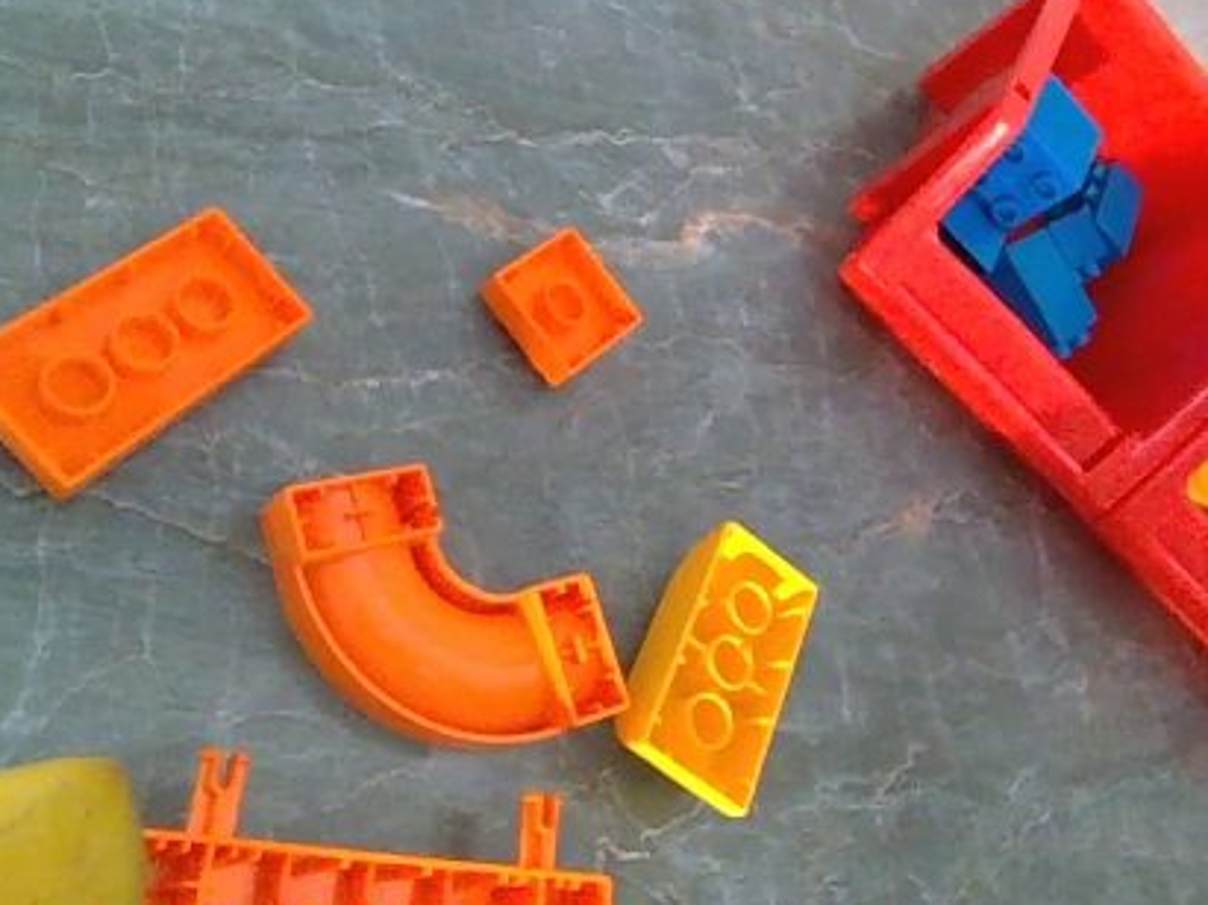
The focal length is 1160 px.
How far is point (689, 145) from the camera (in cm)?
37.2
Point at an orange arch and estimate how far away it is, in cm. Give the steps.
Pixel: (439, 659)
Endpoints: (396, 471), (487, 744)
Size in the image = sqrt((487 - 396)**2 + (744 - 471)**2) = 288 px
Physical size ~ 6.2 cm
Depth = focal length * physical size / size in the image = 1160 * 6.2 / 288 = 25.0 cm
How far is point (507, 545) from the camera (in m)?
0.277
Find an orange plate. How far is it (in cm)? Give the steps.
Pixel: (80, 380)
Endpoints: (85, 283), (178, 415)
Size in the image = sqrt((178 - 85)**2 + (415 - 283)**2) = 161 px
Physical size ~ 3.3 cm
Depth = focal length * physical size / size in the image = 1160 * 3.3 / 161 = 23.8 cm
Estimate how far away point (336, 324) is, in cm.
27.2
